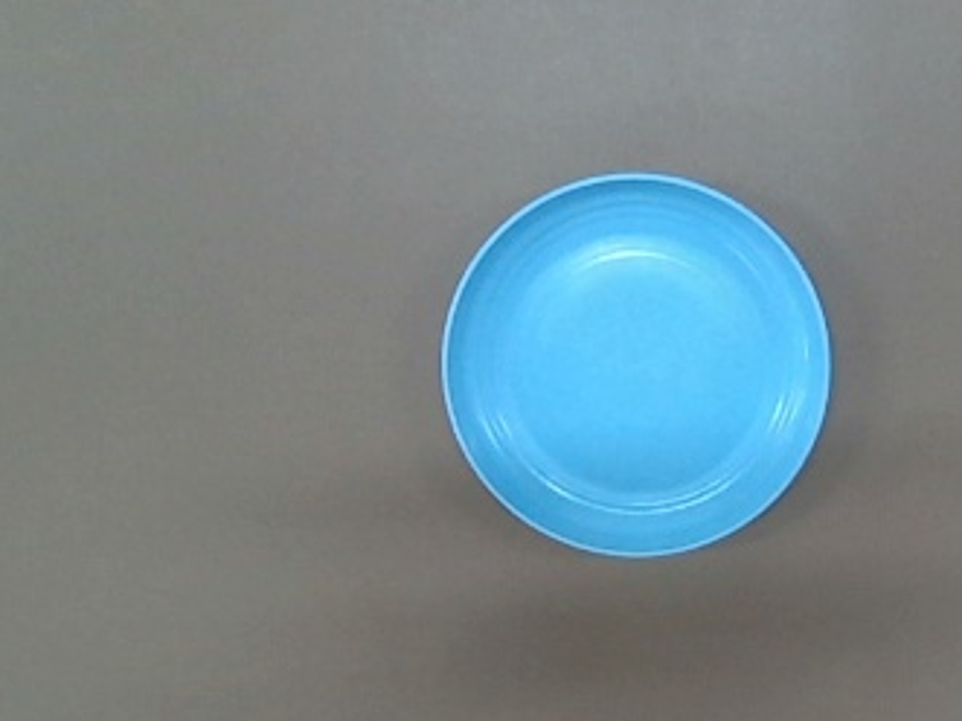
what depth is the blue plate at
23.3 in

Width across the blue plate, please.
7.7 in

